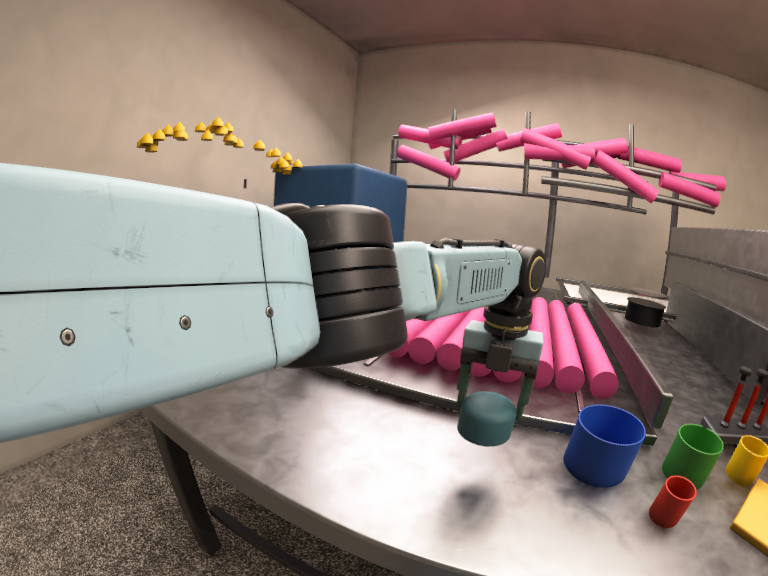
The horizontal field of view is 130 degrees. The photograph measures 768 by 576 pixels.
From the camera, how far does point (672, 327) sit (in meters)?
1.234

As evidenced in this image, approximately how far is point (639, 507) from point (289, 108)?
296.6 centimetres

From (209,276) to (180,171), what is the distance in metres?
2.078

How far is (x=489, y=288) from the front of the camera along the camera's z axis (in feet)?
1.143

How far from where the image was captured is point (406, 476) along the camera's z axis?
466 mm

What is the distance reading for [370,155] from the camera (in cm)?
323.8

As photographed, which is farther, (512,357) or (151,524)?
(151,524)

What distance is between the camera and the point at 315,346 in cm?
17.4

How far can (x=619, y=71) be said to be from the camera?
204.4 centimetres

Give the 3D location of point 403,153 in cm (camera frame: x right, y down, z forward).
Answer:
(13.6, -93.7, 222.2)

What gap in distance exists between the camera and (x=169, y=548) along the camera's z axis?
81.5cm

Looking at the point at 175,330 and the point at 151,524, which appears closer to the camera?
the point at 175,330

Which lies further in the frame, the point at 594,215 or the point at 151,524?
the point at 594,215

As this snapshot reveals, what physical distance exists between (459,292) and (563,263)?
9.060 ft

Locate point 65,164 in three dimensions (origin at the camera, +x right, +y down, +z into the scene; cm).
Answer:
(-152.7, -59.2, 102.2)

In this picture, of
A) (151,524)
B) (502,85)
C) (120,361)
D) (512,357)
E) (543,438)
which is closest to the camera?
(120,361)

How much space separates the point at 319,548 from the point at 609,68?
12.667 ft

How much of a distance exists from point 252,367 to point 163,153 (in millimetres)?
2043

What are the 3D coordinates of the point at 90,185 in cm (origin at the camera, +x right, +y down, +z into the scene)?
(-7.6, -2.7, 6.1)

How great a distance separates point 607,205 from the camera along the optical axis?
6.257 ft

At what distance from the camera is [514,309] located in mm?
405

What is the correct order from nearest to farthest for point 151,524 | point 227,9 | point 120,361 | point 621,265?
point 120,361 < point 151,524 < point 227,9 < point 621,265

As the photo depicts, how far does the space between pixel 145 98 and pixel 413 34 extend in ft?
8.044
